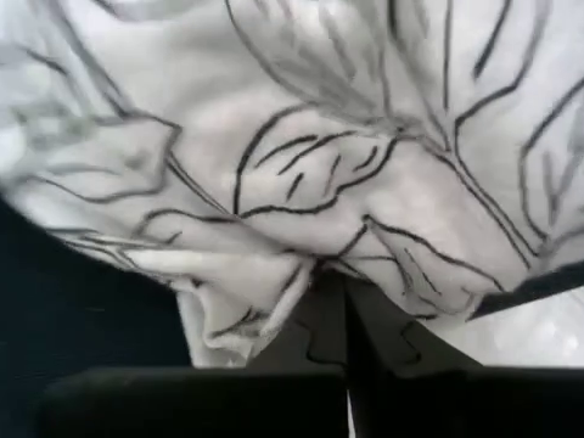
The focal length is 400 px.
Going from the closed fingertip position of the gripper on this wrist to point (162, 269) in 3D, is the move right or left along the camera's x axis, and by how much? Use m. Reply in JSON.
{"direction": "left", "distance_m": 0.047}

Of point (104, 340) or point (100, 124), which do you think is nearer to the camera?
point (100, 124)

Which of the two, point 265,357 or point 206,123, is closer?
point 265,357

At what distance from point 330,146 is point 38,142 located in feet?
0.248

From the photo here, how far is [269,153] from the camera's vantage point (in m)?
0.093

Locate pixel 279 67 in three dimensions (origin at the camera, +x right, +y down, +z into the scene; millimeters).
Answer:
(-3, -34, 88)

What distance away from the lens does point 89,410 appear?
0.035m

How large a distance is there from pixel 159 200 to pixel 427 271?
69 mm

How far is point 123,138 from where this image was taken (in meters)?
0.096

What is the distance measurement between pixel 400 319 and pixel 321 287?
0.072ft

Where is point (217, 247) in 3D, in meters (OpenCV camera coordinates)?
(-0.019, 0.007, 0.103)

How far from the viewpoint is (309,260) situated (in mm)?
100

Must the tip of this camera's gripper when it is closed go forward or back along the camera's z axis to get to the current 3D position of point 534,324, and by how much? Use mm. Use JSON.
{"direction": "forward", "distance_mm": 42}

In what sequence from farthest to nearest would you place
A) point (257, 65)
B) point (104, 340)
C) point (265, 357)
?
point (104, 340), point (257, 65), point (265, 357)

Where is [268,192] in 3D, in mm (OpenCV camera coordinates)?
(-6, -6, 94)

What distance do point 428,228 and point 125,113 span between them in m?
0.077

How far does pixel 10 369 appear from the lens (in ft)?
0.458

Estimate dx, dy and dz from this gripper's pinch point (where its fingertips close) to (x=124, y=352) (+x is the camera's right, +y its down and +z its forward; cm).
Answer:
(-7.3, 2.8, 3.2)

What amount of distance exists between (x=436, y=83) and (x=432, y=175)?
0.021 metres

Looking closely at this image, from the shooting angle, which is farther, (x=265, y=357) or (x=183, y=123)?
(x=183, y=123)

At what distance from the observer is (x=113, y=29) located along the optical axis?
88mm

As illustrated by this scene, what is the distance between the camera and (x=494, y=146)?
0.293ft

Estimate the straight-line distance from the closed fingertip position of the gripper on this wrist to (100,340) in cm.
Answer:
9.0

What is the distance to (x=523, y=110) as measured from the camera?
3.38 inches

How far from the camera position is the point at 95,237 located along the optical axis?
0.347 feet

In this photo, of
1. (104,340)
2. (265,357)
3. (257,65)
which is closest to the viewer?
(265,357)

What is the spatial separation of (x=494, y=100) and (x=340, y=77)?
34mm
